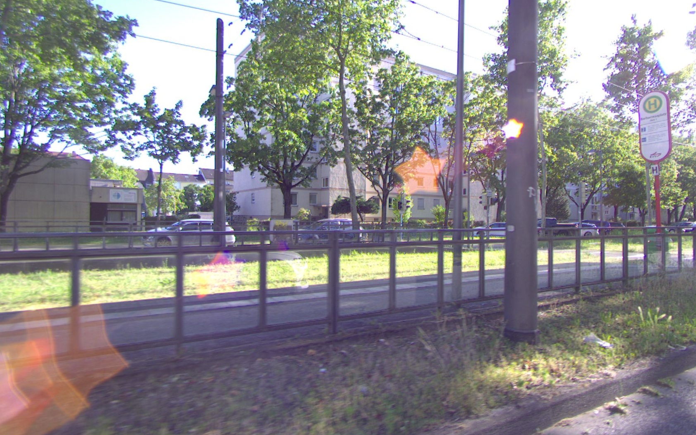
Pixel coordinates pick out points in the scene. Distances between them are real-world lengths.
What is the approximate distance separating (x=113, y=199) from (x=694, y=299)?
36745mm

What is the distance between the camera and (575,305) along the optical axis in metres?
5.57

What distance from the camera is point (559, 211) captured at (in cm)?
6141

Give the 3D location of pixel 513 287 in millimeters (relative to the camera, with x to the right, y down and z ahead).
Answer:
(1695, 696, 4222)

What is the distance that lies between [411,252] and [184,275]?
835cm

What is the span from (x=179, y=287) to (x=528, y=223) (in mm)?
6249

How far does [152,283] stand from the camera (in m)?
7.82

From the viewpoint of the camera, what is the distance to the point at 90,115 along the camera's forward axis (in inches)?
1103

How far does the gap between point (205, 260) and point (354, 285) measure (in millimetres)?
6938

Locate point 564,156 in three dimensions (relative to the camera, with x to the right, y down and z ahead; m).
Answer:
(21.18, -5.73, 40.26)

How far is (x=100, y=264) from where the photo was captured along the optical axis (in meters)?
10.2

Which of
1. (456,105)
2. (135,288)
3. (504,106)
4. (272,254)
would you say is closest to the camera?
(504,106)

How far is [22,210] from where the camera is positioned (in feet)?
98.3

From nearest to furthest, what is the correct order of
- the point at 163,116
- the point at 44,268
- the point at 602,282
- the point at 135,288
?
the point at 602,282
the point at 135,288
the point at 44,268
the point at 163,116

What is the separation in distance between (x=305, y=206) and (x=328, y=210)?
258 centimetres

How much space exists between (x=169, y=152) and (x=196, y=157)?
17.1ft

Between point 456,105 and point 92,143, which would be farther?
point 92,143

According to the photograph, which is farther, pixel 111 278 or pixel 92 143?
pixel 92 143

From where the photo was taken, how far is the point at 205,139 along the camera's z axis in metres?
30.3

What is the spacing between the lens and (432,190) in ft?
179

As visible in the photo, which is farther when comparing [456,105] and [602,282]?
[602,282]

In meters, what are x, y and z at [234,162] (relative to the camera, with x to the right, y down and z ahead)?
(-8.24, -3.81, 29.23)

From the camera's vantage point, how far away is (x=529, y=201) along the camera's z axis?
4207 millimetres
